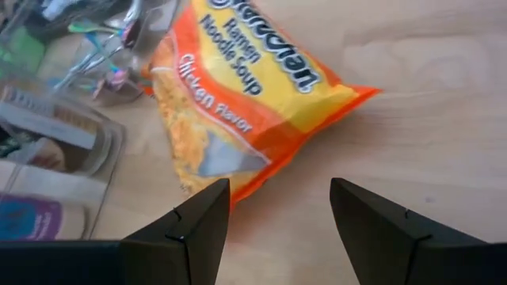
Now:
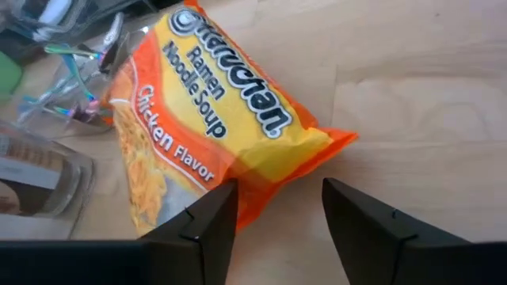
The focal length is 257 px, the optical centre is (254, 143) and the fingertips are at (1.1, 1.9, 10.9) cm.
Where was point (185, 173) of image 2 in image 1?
[226, 127]
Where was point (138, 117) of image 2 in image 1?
[180, 81]
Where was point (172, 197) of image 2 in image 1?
[213, 149]
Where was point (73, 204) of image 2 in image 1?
[107, 164]
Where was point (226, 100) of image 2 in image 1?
[262, 64]
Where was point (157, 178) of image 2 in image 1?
[200, 133]
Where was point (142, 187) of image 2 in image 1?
[185, 142]
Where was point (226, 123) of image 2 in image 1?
[262, 82]
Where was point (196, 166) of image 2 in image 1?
[236, 120]
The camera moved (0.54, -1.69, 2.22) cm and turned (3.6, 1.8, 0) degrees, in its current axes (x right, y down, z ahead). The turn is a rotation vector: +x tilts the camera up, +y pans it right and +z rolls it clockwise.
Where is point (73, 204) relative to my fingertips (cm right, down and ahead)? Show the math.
In image 1: (107, 164)
Lens distortion: small
With the camera's turn undone = (107, 164) rotated by (-3.6, -1.8, 0) degrees = (95, 181)
Shift in y = 181 - 204 = -23 px
Pixels from centre = 181 - 143 = 38 px
Depth = (focal length * move down - pixels from centre * move ahead) / shift = (257 * (-1.69) - 38 * 2.22) / (-23) = (-434.33 - 84.36) / (-23) = -518.69 / (-23) = 22.6 cm
Right of the camera: about -16.2 cm
Down from the camera: about 5.4 cm
Offset = (right, down, depth) - fingertips = (-16.2, 5.4, 22.6) - (1.1, 1.9, 10.9) = (-17.3, 3.5, 11.7) cm
Between the fingers? no
